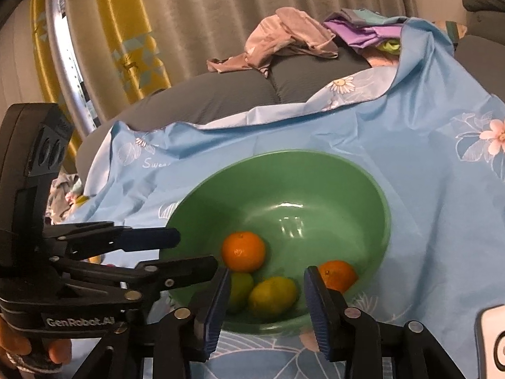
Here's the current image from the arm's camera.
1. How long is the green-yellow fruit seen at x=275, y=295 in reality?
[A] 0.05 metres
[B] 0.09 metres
A
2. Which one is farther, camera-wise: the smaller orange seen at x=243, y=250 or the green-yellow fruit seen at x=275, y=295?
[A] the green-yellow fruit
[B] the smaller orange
B
